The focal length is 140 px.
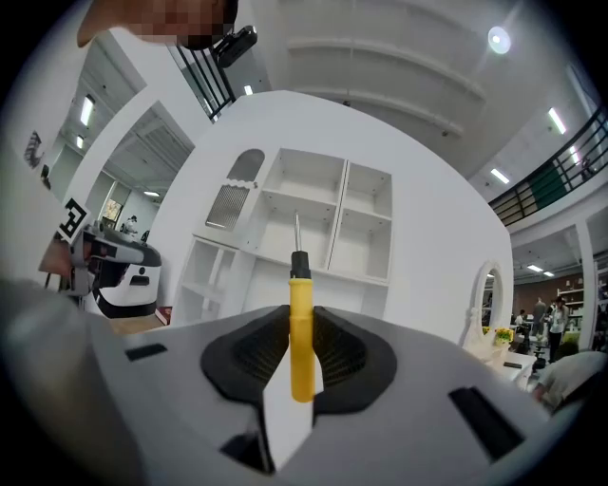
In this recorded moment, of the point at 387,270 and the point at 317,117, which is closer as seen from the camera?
the point at 387,270

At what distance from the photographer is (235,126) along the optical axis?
1347mm

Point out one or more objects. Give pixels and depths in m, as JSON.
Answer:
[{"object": "screwdriver", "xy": [300, 328], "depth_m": 0.103}]

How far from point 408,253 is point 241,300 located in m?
1.04

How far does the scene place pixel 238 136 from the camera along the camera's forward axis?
126.9 cm

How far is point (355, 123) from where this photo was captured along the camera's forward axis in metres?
1.18

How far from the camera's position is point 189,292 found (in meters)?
0.63

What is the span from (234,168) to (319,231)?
0.63 meters

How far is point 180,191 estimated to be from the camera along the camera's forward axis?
1178mm

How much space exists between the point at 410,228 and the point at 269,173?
96.2 centimetres

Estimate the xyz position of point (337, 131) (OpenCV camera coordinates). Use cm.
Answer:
(32.0, -100.2, 114.7)

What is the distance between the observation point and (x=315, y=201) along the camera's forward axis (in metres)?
0.69

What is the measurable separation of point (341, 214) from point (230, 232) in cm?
52.6

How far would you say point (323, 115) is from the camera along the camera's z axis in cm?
124.8

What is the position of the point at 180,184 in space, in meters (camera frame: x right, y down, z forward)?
(-1.331, -0.577, 1.210)

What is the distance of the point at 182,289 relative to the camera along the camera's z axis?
0.58m

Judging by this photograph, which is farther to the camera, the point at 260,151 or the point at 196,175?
the point at 196,175

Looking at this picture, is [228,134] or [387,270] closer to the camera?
[387,270]
